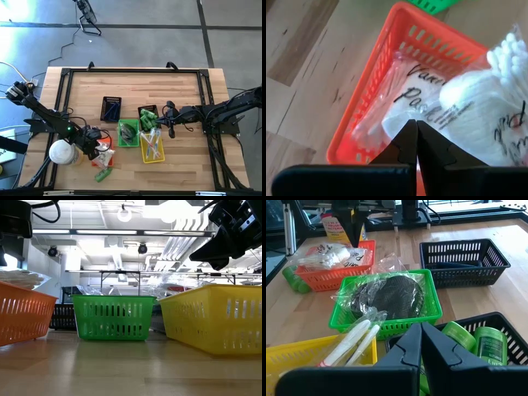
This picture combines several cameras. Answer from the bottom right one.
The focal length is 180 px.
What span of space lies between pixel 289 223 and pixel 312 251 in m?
0.219

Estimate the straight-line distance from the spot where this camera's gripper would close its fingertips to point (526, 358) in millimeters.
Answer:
159

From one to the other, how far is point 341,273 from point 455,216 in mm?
447

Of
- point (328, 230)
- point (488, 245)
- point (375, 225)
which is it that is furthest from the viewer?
point (375, 225)

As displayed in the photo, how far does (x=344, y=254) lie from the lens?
1.161 feet

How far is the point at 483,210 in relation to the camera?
609 mm

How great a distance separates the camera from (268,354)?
219 mm

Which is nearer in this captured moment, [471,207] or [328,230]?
[328,230]

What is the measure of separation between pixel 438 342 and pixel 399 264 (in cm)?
28.0

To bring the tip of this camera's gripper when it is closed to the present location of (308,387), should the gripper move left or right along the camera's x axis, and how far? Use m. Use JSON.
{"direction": "left", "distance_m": 0.034}

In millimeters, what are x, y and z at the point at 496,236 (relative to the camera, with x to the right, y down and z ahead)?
(286, -177, 493)

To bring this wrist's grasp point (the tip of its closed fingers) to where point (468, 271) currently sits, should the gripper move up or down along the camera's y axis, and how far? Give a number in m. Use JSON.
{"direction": "up", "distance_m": 0.066}

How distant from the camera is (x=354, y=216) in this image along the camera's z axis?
36.5 cm

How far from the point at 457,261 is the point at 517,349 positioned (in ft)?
0.834

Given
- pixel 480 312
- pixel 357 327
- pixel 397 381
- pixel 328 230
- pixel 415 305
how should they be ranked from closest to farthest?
pixel 397 381, pixel 357 327, pixel 415 305, pixel 480 312, pixel 328 230

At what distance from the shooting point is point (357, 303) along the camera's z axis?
10.78 inches

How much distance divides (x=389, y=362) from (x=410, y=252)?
17.21 inches

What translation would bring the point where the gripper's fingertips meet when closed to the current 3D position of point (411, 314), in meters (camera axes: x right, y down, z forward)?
(0.006, 0.006, 0.152)

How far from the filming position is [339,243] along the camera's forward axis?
0.372m

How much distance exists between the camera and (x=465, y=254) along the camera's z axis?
395 millimetres

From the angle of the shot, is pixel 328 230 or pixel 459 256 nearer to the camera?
pixel 459 256

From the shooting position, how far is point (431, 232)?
1.811ft

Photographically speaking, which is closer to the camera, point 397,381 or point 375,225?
point 397,381

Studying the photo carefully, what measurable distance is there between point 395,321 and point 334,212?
26.0 cm

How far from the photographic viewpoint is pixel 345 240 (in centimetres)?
47.5

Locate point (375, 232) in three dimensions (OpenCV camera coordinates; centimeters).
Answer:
(-7.2, -22.1, 59.6)

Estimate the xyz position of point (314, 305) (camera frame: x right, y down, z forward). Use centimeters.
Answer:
(-16.3, 1.5, 35.8)
